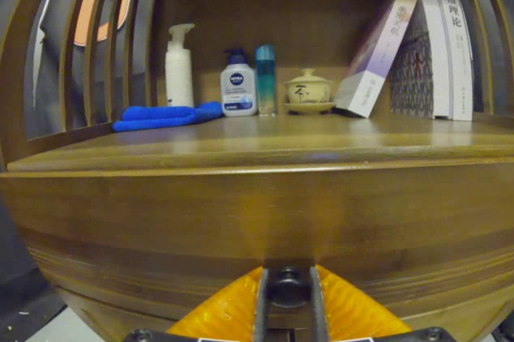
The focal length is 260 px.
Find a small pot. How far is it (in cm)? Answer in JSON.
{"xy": [308, 87], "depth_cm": 38.5}
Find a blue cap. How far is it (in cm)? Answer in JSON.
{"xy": [237, 55], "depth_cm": 41.5}
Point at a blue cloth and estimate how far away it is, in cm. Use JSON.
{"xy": [143, 117], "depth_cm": 32.6}
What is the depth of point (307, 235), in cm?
13.3
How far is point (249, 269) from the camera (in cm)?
14.0
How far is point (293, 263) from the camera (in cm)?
13.8
